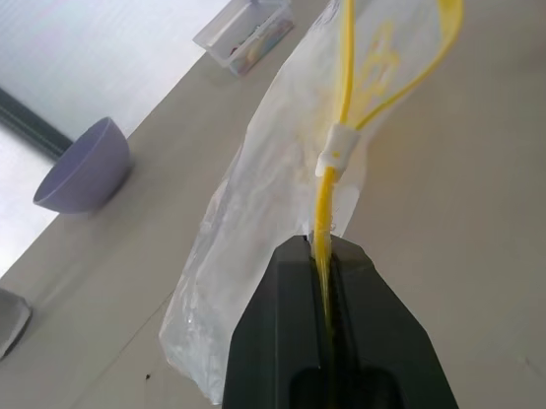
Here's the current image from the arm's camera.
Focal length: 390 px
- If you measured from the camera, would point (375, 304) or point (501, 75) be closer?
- Point (375, 304)
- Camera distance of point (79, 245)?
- Roughly 0.479 meters
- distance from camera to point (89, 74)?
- Roughly 0.778 meters
